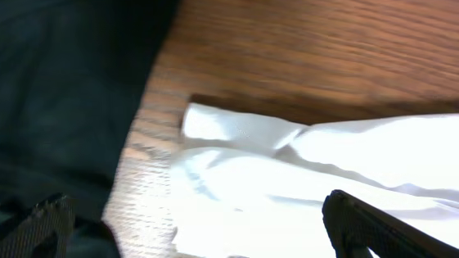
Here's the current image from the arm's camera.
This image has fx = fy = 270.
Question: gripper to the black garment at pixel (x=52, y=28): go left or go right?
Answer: left

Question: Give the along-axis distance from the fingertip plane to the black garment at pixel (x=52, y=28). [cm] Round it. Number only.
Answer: 11

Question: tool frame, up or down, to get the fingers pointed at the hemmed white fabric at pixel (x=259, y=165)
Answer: down

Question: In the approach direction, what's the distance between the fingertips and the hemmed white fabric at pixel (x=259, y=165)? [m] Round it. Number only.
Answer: 0.08

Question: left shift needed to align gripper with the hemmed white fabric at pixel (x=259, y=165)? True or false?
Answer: False.

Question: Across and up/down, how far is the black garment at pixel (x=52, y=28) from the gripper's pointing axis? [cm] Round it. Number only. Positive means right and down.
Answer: [-10, -4]

